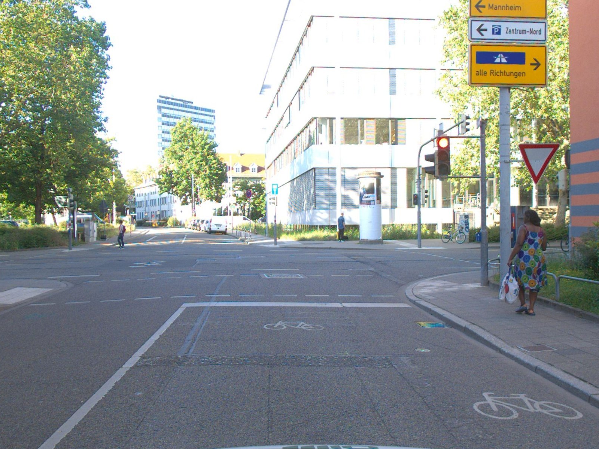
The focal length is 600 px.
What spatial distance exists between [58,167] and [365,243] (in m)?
22.5

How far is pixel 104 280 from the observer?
16657 mm

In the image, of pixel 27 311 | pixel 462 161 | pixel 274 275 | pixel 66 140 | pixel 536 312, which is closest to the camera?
pixel 536 312

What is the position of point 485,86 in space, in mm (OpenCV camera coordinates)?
(3442, -2432, 11214)

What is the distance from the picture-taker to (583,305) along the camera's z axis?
30.6ft

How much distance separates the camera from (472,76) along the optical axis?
1084cm

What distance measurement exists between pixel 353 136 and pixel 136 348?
151ft

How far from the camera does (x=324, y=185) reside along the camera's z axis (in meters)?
47.2

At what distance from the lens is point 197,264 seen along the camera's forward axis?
68.8ft

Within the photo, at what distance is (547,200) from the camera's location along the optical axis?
4968 cm

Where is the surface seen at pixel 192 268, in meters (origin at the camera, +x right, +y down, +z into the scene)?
(-3.46, 1.35, 19.62)

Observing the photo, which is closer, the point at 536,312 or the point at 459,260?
the point at 536,312

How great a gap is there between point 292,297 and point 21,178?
39116 mm

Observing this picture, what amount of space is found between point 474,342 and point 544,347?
3.27 ft

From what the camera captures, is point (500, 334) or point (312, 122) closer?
point (500, 334)

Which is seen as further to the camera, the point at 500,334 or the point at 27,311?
the point at 27,311

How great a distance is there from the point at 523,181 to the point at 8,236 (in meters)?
32.6

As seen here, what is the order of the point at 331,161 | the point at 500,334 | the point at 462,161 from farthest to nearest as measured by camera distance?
the point at 331,161, the point at 462,161, the point at 500,334

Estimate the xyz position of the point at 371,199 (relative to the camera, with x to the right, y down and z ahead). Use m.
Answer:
(4.30, -1.41, 36.22)

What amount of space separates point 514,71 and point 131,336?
8050mm

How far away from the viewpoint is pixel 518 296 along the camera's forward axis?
9442 millimetres

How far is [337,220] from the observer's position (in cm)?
4720

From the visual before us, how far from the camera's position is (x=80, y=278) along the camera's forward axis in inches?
675
